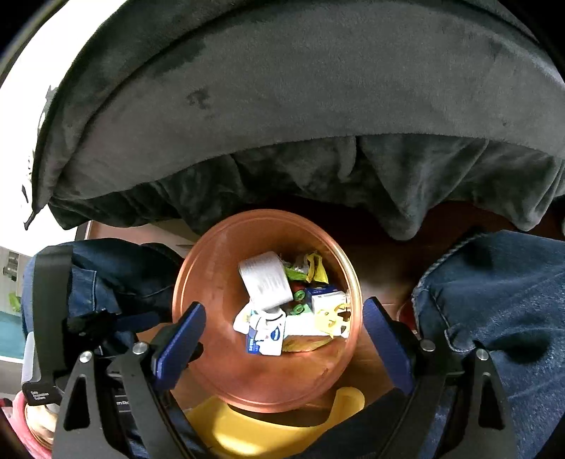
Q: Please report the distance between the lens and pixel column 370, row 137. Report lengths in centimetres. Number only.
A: 13.0
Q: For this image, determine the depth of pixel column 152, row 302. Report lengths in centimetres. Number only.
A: 34.0
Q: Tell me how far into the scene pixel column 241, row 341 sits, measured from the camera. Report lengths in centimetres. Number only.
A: 33.2
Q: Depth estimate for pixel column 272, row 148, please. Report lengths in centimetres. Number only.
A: 16.5
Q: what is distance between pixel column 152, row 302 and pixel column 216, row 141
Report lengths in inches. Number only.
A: 13.0
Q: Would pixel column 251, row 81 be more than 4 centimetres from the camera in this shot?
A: yes
